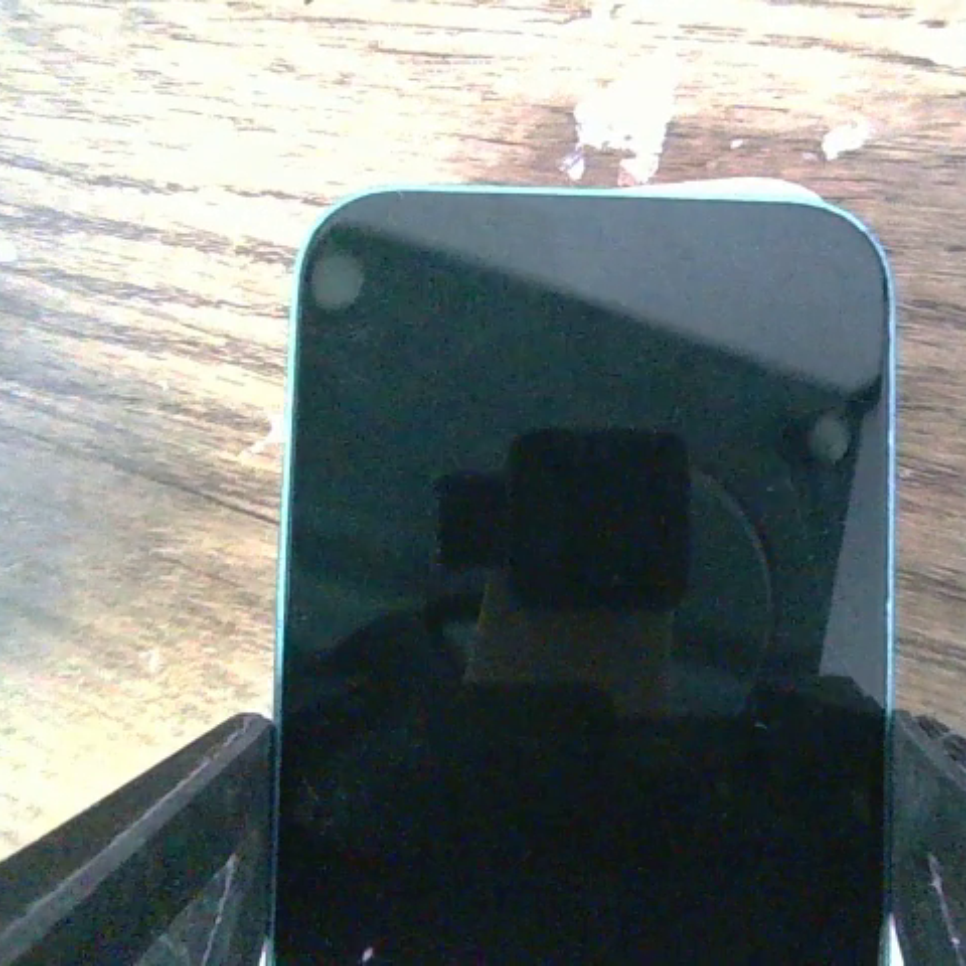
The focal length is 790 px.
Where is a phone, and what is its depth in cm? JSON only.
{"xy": [584, 709], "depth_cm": 9.0}
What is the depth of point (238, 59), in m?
0.13
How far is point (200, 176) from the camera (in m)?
0.14
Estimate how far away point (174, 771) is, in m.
0.08
